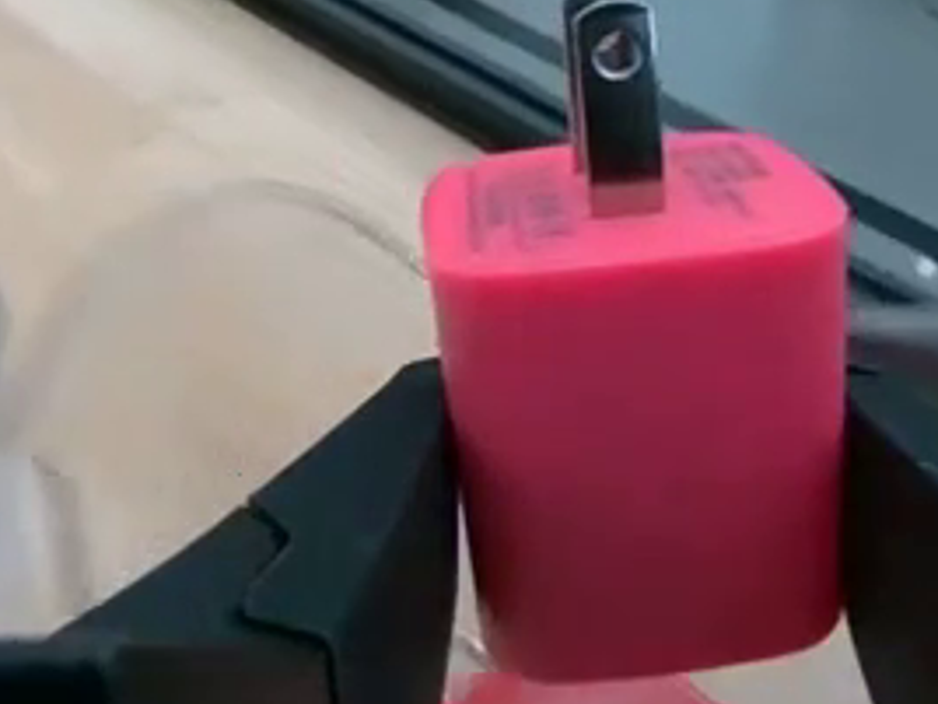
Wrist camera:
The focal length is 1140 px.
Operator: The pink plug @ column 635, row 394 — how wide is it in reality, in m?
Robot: 0.031 m.
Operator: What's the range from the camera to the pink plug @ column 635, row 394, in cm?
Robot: 8.7 cm.
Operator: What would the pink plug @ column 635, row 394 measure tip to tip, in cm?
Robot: 5.6 cm.
